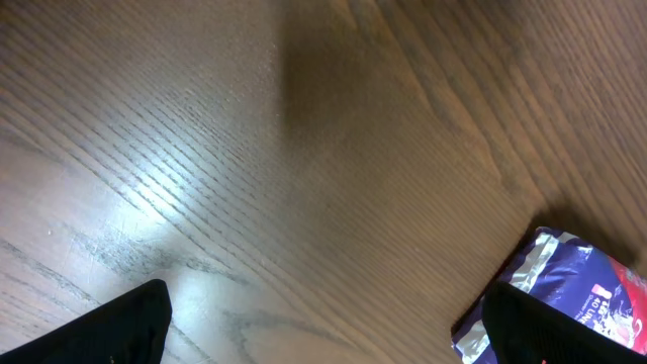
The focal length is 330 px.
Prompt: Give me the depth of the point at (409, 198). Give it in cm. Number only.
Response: 24.9

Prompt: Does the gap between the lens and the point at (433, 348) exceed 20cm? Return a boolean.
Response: true

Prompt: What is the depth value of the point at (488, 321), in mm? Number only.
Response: 92

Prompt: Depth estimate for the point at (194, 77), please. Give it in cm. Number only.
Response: 20.0

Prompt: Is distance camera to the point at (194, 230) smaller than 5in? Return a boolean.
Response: false

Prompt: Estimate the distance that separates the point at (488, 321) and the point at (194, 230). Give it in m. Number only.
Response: 0.192

